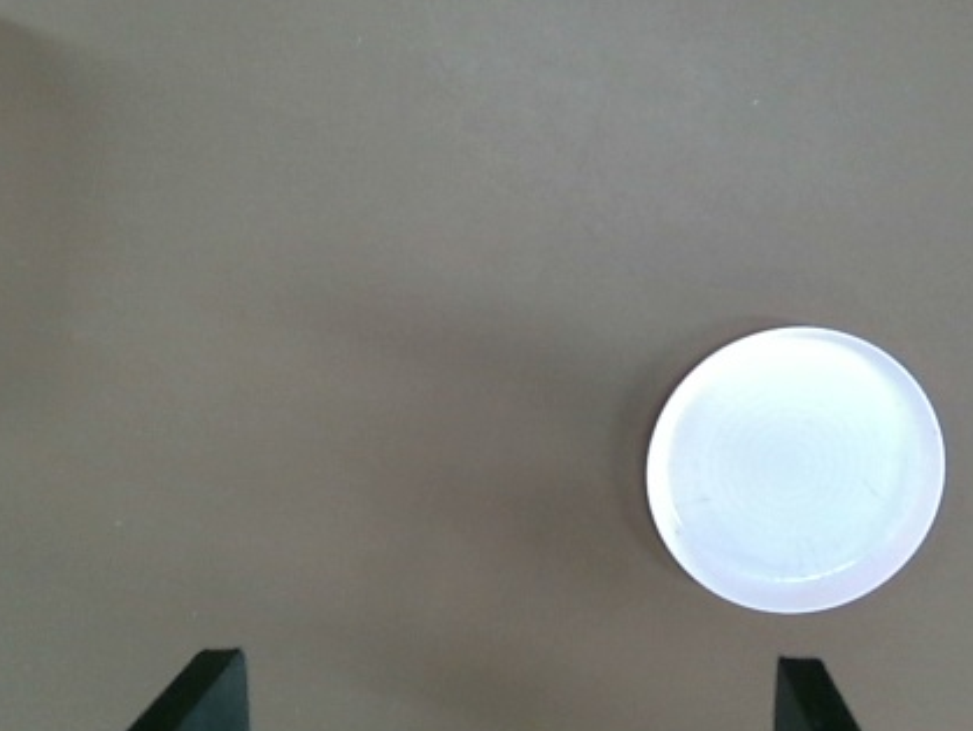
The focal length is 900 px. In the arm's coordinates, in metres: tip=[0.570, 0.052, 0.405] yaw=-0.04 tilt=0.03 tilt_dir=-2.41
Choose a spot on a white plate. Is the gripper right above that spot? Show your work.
White plate: at (797, 450)
Spot straight below the gripper: (570, 354)
Error right in the image ≈ 0.142 m
Error up in the image ≈ -0.061 m
Image right, in the arm's axes = (cos(yaw), sin(yaw)) = (cos(-0.04), sin(-0.04)) = (0.999, -0.040)
Image up, in the arm's axes = (-sin(yaw), cos(yaw)) = (0.040, 0.999)
Move = error right × image right + error up × image up = 0.142 × (0.999, -0.040) + (-0.061) × (0.040, 0.999) = (0.139, -0.067) m
Target = tip + move = (0.570, 0.052) + (0.139, -0.067) = (0.709, -0.015) m
Distance to move = √(0.139² + (-0.067)²) = 0.154 m
Lined up (within 0.02 m)? 0.154 ≥ 0.02, so no
